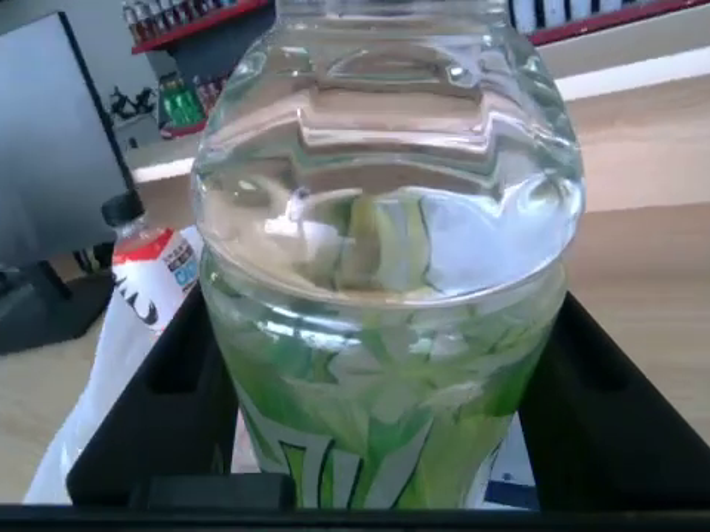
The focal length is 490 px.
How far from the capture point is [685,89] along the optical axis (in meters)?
0.424

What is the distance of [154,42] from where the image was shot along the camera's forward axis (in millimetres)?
1762

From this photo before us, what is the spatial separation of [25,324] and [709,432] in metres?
0.860

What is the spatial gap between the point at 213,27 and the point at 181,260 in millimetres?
1695

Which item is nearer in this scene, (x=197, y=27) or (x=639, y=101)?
(x=639, y=101)

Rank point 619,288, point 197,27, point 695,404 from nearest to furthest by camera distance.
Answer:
point 695,404
point 619,288
point 197,27

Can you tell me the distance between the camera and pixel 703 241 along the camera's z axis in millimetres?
439

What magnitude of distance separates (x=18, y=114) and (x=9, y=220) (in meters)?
0.164

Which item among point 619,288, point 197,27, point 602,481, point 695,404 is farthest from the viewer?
point 197,27

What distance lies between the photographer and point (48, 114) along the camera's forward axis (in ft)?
2.009

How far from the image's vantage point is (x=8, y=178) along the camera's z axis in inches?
26.12

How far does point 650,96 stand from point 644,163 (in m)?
0.065

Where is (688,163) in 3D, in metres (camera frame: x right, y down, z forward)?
(0.309, -0.095, 0.460)

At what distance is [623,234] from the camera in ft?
1.581

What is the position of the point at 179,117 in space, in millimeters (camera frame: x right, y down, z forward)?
(-653, -553, 1779)

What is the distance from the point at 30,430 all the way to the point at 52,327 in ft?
0.735

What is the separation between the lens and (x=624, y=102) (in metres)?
0.449

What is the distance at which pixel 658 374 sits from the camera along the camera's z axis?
343 mm

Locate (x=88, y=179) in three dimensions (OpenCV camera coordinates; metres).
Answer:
(-0.355, -0.115, 0.630)

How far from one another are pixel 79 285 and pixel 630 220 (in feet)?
2.621

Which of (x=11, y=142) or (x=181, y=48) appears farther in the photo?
(x=181, y=48)

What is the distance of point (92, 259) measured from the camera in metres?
0.829
